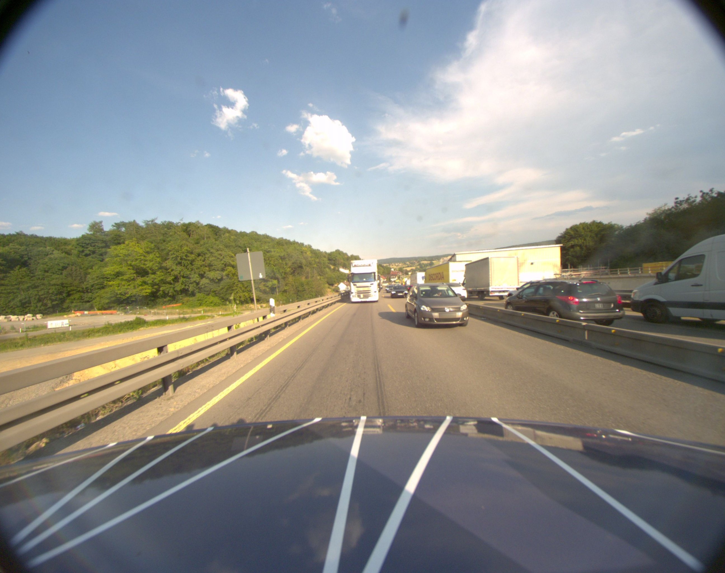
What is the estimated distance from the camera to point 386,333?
349 inches

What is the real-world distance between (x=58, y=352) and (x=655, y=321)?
64671mm

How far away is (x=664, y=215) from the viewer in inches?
2935

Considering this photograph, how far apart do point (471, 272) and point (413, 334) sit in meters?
16.6

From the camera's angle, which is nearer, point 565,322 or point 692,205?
point 565,322

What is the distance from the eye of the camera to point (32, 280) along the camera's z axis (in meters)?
77.9

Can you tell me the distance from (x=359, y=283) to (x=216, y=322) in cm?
5078

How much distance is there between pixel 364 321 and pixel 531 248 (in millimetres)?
64985

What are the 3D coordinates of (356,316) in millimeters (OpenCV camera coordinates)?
(-423, 1457, 13948)

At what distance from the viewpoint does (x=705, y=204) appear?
68372 mm

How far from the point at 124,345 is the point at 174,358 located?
48.7 meters

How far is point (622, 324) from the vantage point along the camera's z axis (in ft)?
22.8

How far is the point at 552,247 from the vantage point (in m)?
61.1

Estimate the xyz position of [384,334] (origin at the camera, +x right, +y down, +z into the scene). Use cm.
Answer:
(70, 152, 860)

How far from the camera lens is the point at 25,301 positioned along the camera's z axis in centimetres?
7894

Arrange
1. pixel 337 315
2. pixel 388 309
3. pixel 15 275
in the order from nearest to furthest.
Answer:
pixel 337 315 < pixel 388 309 < pixel 15 275

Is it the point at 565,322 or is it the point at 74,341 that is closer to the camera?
the point at 565,322

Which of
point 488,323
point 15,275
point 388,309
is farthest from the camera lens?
point 15,275

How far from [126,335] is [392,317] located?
63.1 m

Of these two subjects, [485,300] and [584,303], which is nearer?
[584,303]

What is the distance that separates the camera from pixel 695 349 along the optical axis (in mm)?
5768

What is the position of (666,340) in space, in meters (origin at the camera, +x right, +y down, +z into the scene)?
(7.83, 1.32, 6.60)

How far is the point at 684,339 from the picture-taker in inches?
258
